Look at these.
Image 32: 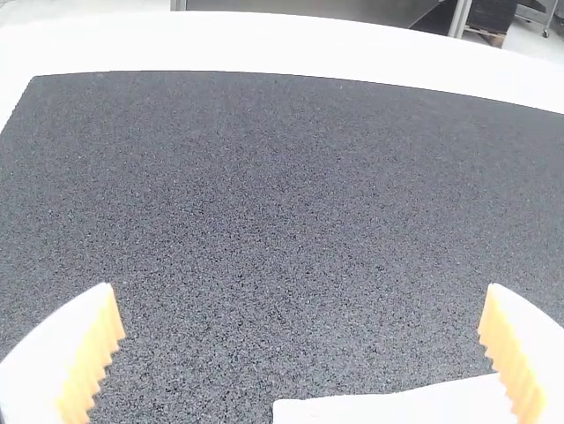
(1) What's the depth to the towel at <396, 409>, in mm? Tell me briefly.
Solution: Roughly 319 mm from the viewpoint.
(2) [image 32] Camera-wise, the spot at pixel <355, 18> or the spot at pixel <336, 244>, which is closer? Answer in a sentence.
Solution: The closer one is the spot at pixel <336, 244>.
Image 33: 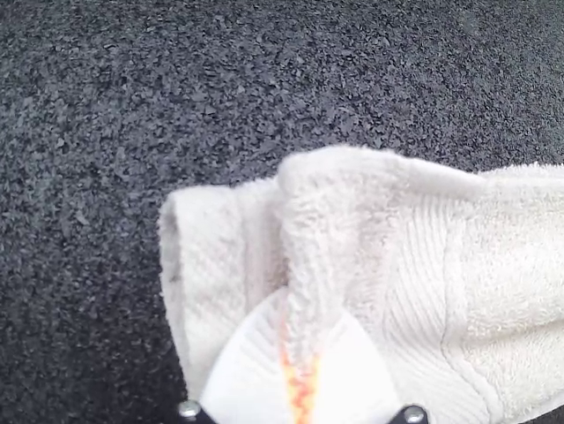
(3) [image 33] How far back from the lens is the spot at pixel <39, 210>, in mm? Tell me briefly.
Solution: Somewhere near 110 mm.
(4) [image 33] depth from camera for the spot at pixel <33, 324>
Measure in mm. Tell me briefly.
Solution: Estimated at 103 mm.
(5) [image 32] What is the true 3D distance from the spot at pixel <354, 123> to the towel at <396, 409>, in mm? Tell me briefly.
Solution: Best guess: 345 mm.
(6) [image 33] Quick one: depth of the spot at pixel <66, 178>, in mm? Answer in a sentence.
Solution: Its depth is about 114 mm.
